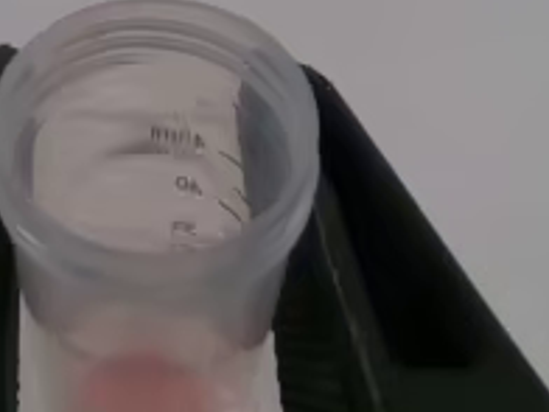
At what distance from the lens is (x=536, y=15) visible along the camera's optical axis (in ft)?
1.02

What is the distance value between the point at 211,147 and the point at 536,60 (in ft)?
0.68

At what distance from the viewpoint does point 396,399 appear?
0.268 feet

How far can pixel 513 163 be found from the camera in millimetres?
269

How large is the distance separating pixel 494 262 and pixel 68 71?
0.546ft

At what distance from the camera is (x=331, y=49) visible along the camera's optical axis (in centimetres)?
28.7

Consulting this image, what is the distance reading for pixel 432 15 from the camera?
0.30 metres

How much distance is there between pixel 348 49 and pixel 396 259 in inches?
7.88

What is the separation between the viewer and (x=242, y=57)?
0.337ft

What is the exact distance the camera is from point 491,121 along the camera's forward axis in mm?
277

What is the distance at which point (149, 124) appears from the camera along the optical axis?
10.9 centimetres

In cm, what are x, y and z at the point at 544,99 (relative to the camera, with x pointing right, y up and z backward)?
(7.5, 3.2, -28.6)

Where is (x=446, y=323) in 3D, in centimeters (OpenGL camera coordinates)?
(1.5, -1.0, -9.0)

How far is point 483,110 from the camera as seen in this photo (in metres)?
0.28

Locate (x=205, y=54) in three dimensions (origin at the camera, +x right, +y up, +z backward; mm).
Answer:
(-8, 17, -104)
